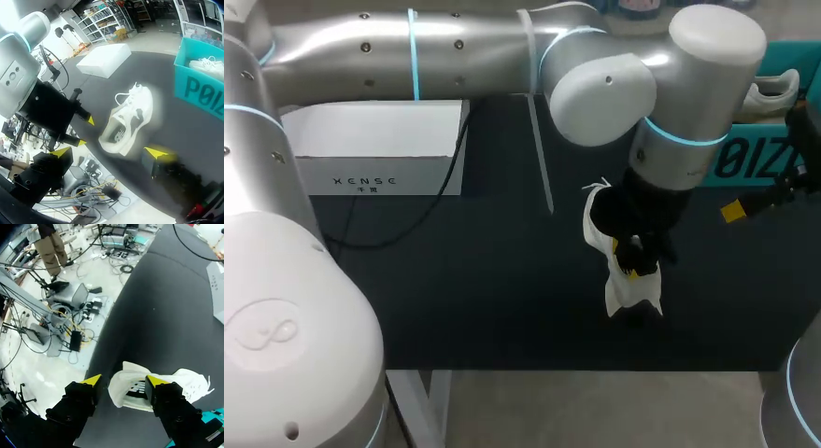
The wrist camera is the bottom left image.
(1) Which is nearer to the camera, would you say: the shoe at (187, 380) or the spot at pixel (103, 392)?
Solution: Between the shoe at (187, 380) and the spot at pixel (103, 392), the one that comes first in depth is the shoe at (187, 380).
(2) What distance separates the spot at pixel (198, 350) from the camera in meters?
Solution: As far as I can tell, the spot at pixel (198, 350) is 0.224 m from the camera.
(3) From the camera's point of view, how much farther is the spot at pixel (74, 328) than the spot at pixel (133, 325) in meters?
Solution: Seen from the camera, the spot at pixel (74, 328) lies further off than the spot at pixel (133, 325) by about 0.703 m.
(4) I'd like the distance from the camera to the spot at pixel (93, 380). [meters]
Solution: The scene depth at the spot at pixel (93, 380) is 0.104 m.
(5) Say whether the spot at pixel (120, 364) sits closer to the lens than the spot at pixel (80, 328) does. Yes or no?
Solution: Yes.
